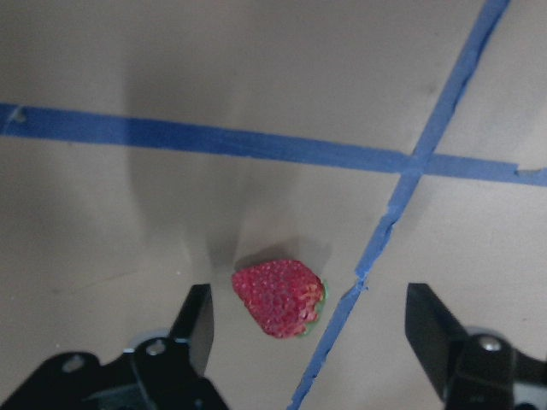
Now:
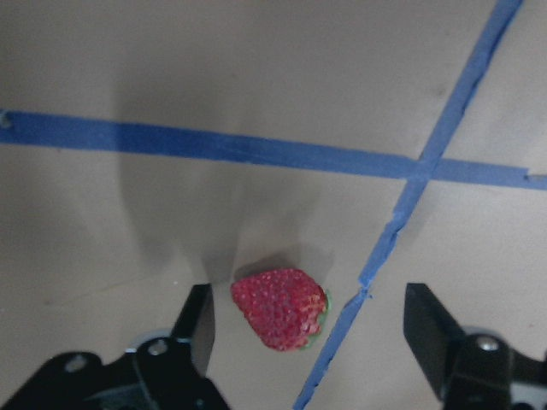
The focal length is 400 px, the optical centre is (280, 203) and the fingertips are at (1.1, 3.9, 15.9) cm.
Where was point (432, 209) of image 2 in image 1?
[426, 203]
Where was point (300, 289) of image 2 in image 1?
[298, 279]
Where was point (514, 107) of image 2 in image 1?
[503, 104]
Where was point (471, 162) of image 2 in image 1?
[462, 157]
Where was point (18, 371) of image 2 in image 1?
[25, 360]
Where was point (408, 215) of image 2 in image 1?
[403, 209]
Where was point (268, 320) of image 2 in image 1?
[268, 308]
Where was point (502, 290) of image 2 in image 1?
[495, 284]
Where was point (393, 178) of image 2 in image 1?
[387, 173]
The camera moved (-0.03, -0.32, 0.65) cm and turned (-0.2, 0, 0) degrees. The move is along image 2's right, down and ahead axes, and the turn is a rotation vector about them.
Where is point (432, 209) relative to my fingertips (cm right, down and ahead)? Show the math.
Same point in image 1: (426, 203)
Lens distortion: small
With the camera's turn undone = (426, 203) rotated by (0.2, 0, 0) degrees = (426, 202)
Disparity in y = 202 − 209 = -7 px, too small to triangulate
Estimated depth ≈ 16.9 cm
Right of the camera = (x − centre x) × depth / focal length = (432 − 280) × 16.9 / 400 = 6.4 cm
Down from the camera = (y − centre y) × depth / focal length = (209 − 203) × 16.9 / 400 = 0.3 cm
Offset = (right, down, depth) − fingertips = (6.4, 0.3, 16.9) − (1.1, 3.9, 15.9) = (5.3, -3.6, 1.0) cm
Between the fingers? no
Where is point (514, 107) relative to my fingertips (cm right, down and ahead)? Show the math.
Same point in image 1: (503, 104)
Lens distortion: small
With the camera's turn undone = (503, 104) rotated by (0.2, 0, 0) degrees = (503, 103)
Disparity in x = 503 − 514 = -11 px
Pixels from centre = 503 − 280 = 223 px
Depth = (focal length × move right − pixels from centre × move ahead) / disparity = (400 × (-0.03) − 223 × 0.65) / (-11) = (-12 − 144.95) / (-11) = -156.95 / (-11) = 14.3 cm
Right of the camera = (x − centre x) × depth / focal length = (514 − 280) × 14.3 / 400 = 8.4 cm
Down from the camera = (y − centre y) × depth / focal length = (107 − 203) × 14.3 / 400 = -3.4 cm
Offset = (right, down, depth) − fingertips = (8.4, -3.4, 14.3) − (1.1, 3.9, 15.9) = (7.3, -7.3, -1.6) cm
Between the fingers? no
